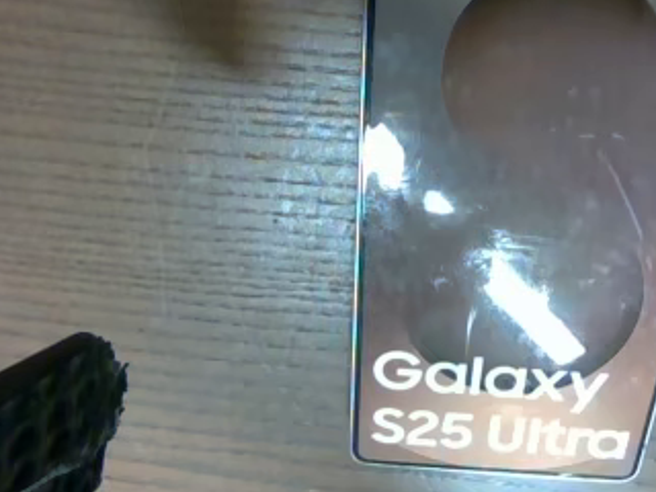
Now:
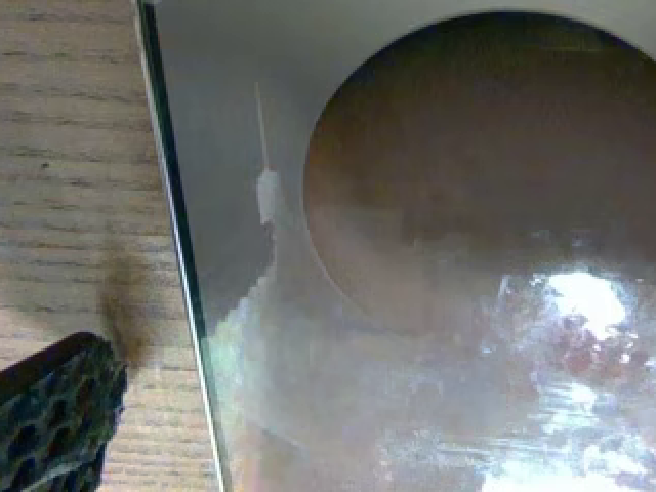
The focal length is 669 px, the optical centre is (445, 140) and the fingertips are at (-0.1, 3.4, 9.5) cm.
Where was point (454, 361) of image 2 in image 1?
[516, 181]
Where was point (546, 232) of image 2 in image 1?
[574, 90]
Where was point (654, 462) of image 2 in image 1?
[635, 256]
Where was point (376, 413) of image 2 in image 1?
[467, 218]
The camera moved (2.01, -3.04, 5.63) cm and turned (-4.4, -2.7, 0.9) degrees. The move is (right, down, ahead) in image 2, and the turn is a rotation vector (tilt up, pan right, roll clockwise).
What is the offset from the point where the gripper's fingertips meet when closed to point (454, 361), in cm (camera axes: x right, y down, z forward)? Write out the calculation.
In image 1: (516, 181)
Lens distortion: small
Without the rotation = (516, 181) rotated by (4.4, 2.7, -0.9) degrees = (548, 128)
Parallax in y = 128 − 361 = -233 px
Pixels from centre = 128 − 140 = -12 px
Depth = (focal length × move down − pixels from centre × move ahead) / parallax = (669 × (-3.04) − (-12) × 5.63) / (-233) = (-2033.76 − (-67.56)) / (-233) = -1966.2 / (-233) = 8.4 cm
Right of the camera = (x − centre x) × depth / focal length = (454 − 445) × 8.4 / 669 = 0.1 cm
Down from the camera = (y − centre y) × depth / focal length = (361 − 140) × 8.4 / 669 = 2.8 cm
Offset = (right, down, depth) − fingertips = (0.1, 2.8, 8.4) − (-0.1, 3.4, 9.5) = (0.2, -0.6, -1.1) cm
Between the fingers? maybe
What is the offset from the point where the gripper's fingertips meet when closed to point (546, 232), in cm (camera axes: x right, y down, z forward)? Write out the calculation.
In image 1: (574, 90)
Lens distortion: small
Without the rotation = (574, 90) rotated by (4.4, 2.7, -0.9) degrees = (607, 35)
Parallax in y = 35 − 232 = -197 px
Pixels from centre = 35 − 140 = -105 px
Depth = (focal length × move down − pixels from centre × move ahead) / parallax = (669 × (-3.04) − (-105) × 5.63) / (-197) = (-2033.76 − (-591.15)) / (-197) = -1442.61 / (-197) = 7.3 cm
Right of the camera = (x − centre x) × depth / focal length = (546 − 445) × 7.3 / 669 = 1.1 cm
Down from the camera = (y − centre y) × depth / focal length = (232 − 140) × 7.3 / 669 = 1.0 cm
Offset = (right, down, depth) − fingertips = (1.1, 1.0, 7.3) − (-0.1, 3.4, 9.5) = (1.2, -2.4, -2.2) cm
Between the fingers? no
